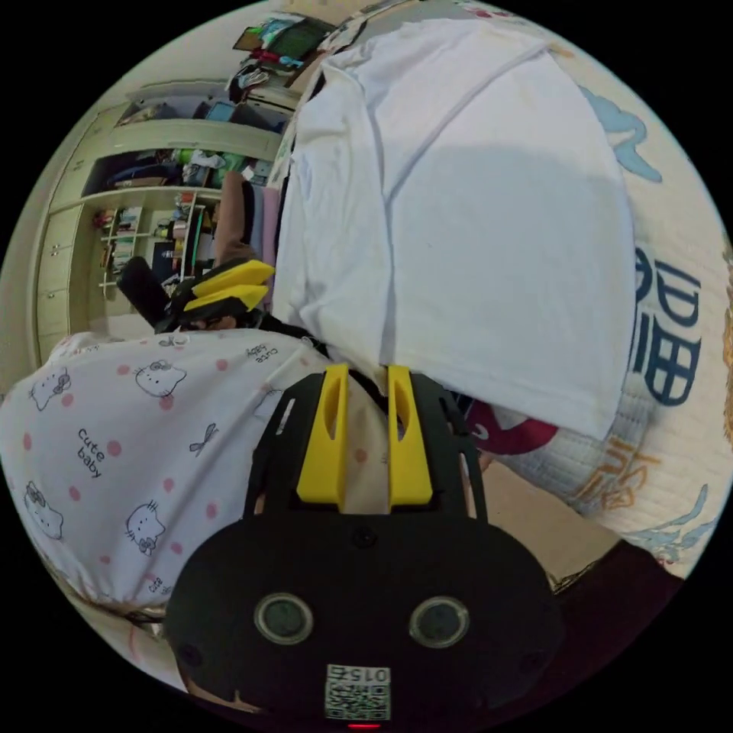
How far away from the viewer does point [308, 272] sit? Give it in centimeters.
30.9 centimeters
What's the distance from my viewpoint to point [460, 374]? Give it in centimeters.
14.6 centimeters
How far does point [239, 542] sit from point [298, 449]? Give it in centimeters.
3.8 centimeters
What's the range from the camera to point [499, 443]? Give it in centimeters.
15.4 centimeters
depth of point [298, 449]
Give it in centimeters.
7.3 centimeters
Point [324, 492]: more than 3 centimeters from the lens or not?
yes
